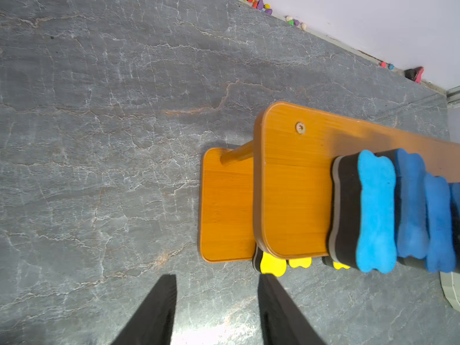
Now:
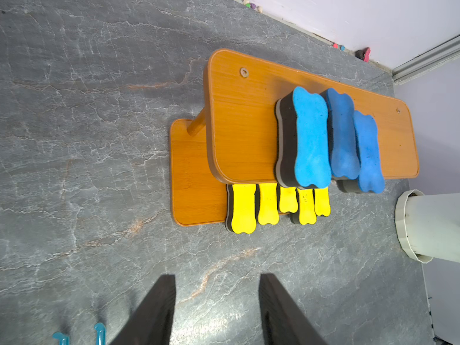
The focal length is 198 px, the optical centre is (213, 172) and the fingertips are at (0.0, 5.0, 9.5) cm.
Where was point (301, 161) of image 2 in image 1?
[364, 241]
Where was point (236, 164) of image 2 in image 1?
[285, 236]
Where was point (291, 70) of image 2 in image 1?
[351, 121]
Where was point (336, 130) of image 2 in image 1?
[404, 201]
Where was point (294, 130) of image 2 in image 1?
[357, 203]
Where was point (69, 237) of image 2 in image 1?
[97, 267]
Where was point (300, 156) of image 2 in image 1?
[363, 236]
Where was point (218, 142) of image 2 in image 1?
[268, 212]
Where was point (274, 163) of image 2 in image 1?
[327, 233]
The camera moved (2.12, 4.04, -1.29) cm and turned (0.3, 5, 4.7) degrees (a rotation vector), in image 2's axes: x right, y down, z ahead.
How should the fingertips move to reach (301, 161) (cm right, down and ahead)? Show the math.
Same point in image 1: (364, 241)
Lens distortion: small
With the camera's turn undone = (364, 241) rotated by (-0.3, -5, -4.7) degrees = (343, 227)
Shift in y = 227 - 161 = 66 px
Pixels from centre = 227 - 172 = 55 px
Depth = (focal length * move down - pixels from centre * move ahead) / shift = (198 * 4.04 - 55 * (-1.29)) / 66 = (799.92 - (-70.95)) / 66 = 870.87 / 66 = 13.2 cm
Right of the camera = (x - centre x) * depth / focal length = (301 - 213) * 13.2 / 198 = 5.9 cm
Down from the camera = (y - centre y) * depth / focal length = (161 - 172) * 13.2 / 198 = -0.7 cm
From the fingertips = (right, down, depth) - fingertips = (5.9, -0.7, 13.2) - (0.0, 5.0, 9.5) = (5.9, -5.7, 3.7) cm
Between the fingers? no
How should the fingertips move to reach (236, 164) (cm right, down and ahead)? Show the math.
Same point in image 1: (285, 236)
Lens distortion: small
With the camera's turn undone = (285, 236) rotated by (-0.3, -5, -4.7) degrees = (271, 230)
Shift in y = 230 - 164 = 66 px
Pixels from centre = 230 - 172 = 58 px
Depth = (focal length * move down - pixels from centre * move ahead) / shift = (198 * 4.04 - 58 * (-1.29)) / 66 = (799.92 - (-74.82)) / 66 = 874.74 / 66 = 13.3 cm
Right of the camera = (x - centre x) * depth / focal length = (236 - 213) * 13.3 / 198 = 1.5 cm
Down from the camera = (y - centre y) * depth / focal length = (164 - 172) * 13.3 / 198 = -0.5 cm
From the fingertips = (right, down, depth) - fingertips = (1.5, -0.5, 13.3) - (0.0, 5.0, 9.5) = (1.5, -5.5, 3.8) cm
Between the fingers? no
